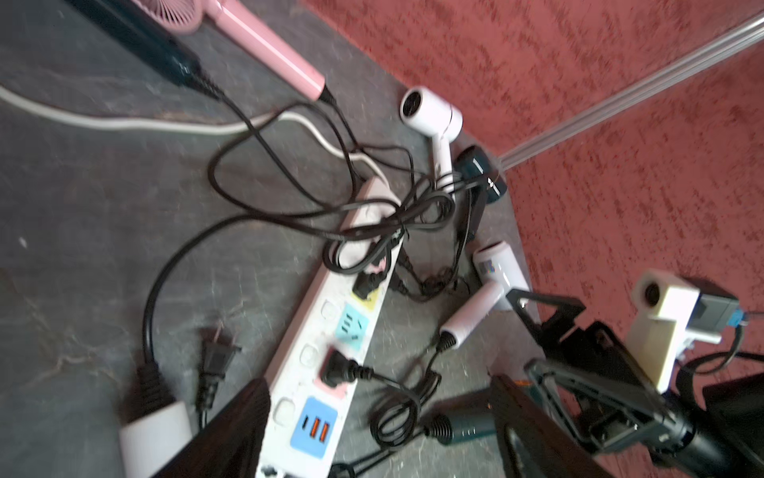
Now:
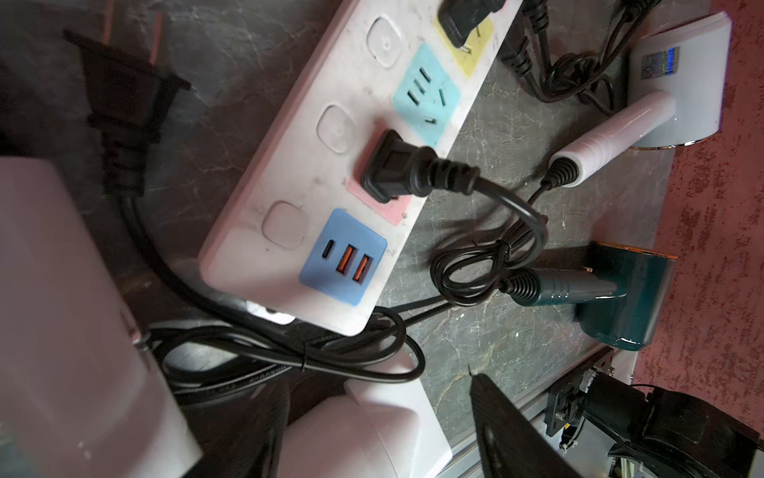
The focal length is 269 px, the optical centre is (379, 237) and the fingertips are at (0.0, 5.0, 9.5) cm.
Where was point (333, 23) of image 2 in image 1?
[305, 304]
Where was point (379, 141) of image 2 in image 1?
[329, 356]
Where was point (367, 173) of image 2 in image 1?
[324, 373]
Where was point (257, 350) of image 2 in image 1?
out of view
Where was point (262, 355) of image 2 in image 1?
out of view
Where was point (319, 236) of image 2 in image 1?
[300, 415]
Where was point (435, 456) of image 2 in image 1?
out of view
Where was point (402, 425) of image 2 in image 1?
out of view
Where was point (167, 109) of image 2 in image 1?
[230, 361]
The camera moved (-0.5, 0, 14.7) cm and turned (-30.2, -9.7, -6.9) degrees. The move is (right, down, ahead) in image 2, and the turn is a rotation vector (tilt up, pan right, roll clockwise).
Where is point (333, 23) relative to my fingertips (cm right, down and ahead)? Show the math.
Match in image 1: (305, 304)
Lens distortion: small, but non-square pixels can throw off triangulation
Depth: about 11.1 cm
Right of the camera: about -1.9 cm
Down from the camera: about -8.3 cm
From the fingertips = (right, down, depth) - fingertips = (-1.9, -8.3, 11.1) - (0.0, 5.0, 9.5) = (-1.9, -13.3, 1.6) cm
Would closing now pinch that exact spot? no
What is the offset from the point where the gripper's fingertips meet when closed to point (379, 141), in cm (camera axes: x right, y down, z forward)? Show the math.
Match in image 1: (329, 356)
Lens distortion: small, but non-square pixels can throw off triangulation
Depth: about 11.8 cm
Right of the camera: about 0.0 cm
Down from the camera: about -4.0 cm
From the fingertips = (right, down, depth) - fingertips = (0.0, -4.0, 11.8) - (0.0, 5.0, 9.5) = (0.0, -9.0, 2.3) cm
Would closing now pinch that exact spot? no
